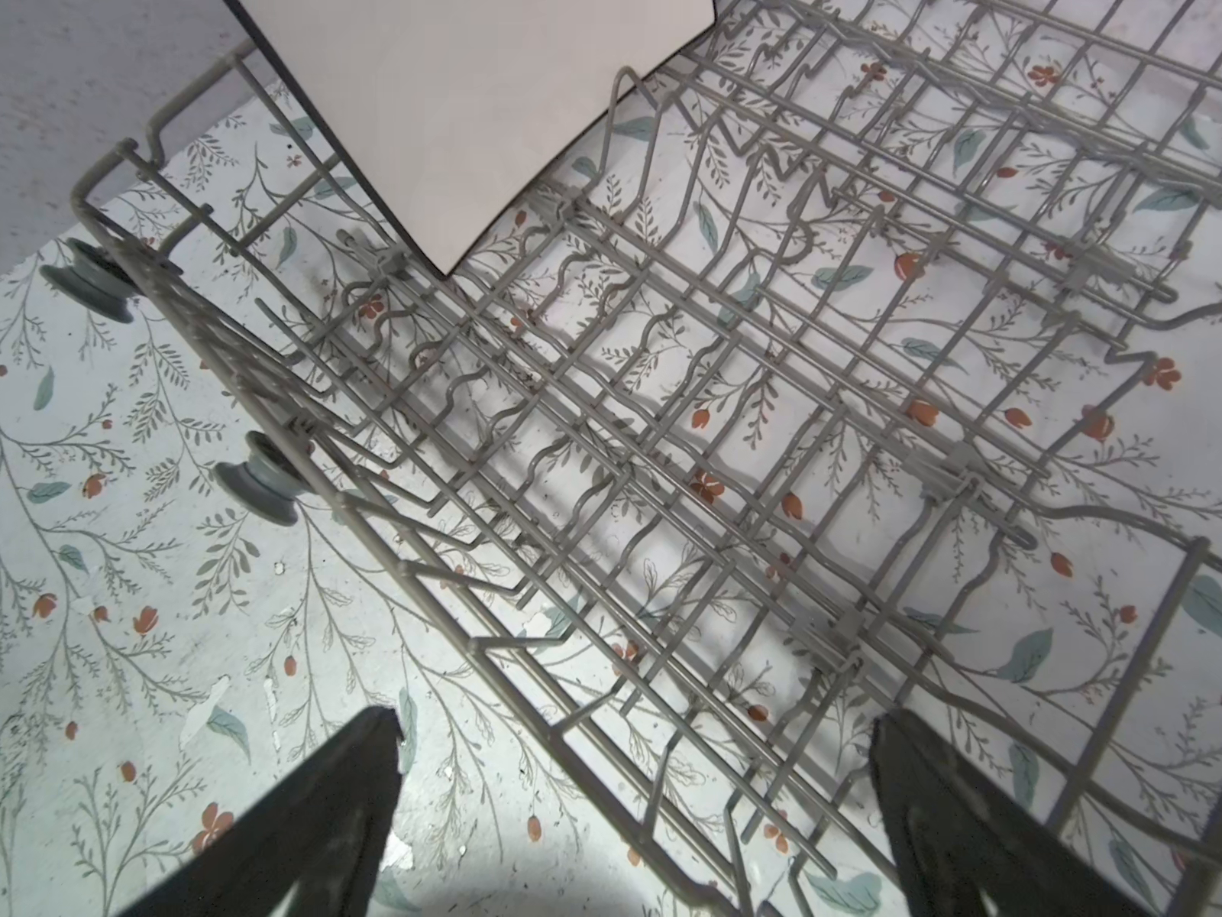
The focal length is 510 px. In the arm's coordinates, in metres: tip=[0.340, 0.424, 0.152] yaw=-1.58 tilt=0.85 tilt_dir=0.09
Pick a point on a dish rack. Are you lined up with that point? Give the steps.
Dish rack: at (428, 393)
Spot straight below the gripper: (666, 698)
Offset right in the picture ≈ -0.120 m
Offset up in the picture ≈ 0.134 m
Picture right, in the arm's axes = (cos(yaw), sin(yaw)) = (cos(-1.58), sin(-1.58)) = (-0.009, -1.000)
Picture up, in the arm's axes = (-sin(yaw), cos(yaw)) = (1.000, -0.009)
Move = offset right × picture right + offset up × picture up = -0.120 × (-0.009, -1.000) + 0.134 × (1.000, -0.009) = (0.135, 0.119) m
Target = tip + move = (0.340, 0.424) + (0.135, 0.119) = (0.475, 0.543) m
Length of the move = √(0.135² + 0.119²) = 0.180 m
Lined up (within 0.02 m)? 0.180 ≥ 0.02, so no
